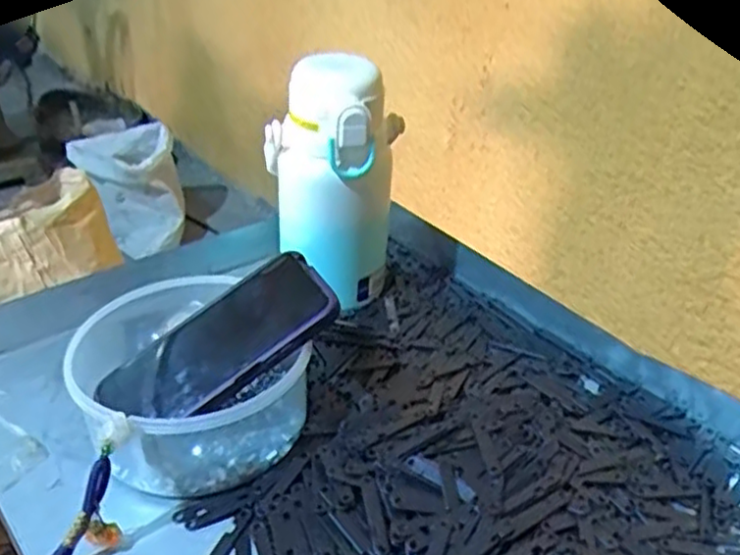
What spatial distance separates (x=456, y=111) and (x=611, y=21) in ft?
1.454

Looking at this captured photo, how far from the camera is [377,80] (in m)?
0.534

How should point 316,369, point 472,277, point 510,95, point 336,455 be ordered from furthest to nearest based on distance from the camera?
point 510,95 > point 472,277 > point 316,369 > point 336,455

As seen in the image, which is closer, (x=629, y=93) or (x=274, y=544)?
(x=274, y=544)

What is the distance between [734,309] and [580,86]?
48.0 centimetres

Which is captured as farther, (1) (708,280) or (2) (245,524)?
(1) (708,280)

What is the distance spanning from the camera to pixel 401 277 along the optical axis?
65.4cm

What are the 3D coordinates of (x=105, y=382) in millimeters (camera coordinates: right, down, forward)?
(-179, 71, 488)

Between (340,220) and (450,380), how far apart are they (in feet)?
0.496

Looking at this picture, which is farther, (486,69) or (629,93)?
(486,69)

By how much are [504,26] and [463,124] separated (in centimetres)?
24.2

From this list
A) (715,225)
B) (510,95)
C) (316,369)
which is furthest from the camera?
(510,95)

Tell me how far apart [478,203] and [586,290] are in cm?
31.8

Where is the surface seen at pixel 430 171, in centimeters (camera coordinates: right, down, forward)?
(14.5, -25.6, 173.6)

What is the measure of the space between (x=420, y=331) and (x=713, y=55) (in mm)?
863

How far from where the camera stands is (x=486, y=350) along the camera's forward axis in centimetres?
56.2

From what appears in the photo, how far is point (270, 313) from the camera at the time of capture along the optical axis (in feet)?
1.569

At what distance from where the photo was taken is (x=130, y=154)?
7.877ft

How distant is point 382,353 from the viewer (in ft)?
1.826

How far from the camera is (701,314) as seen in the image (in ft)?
4.231

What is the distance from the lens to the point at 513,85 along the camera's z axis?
1468mm

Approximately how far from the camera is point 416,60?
164.6cm

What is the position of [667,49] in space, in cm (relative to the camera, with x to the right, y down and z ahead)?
(49.1, -37.6, 119.1)
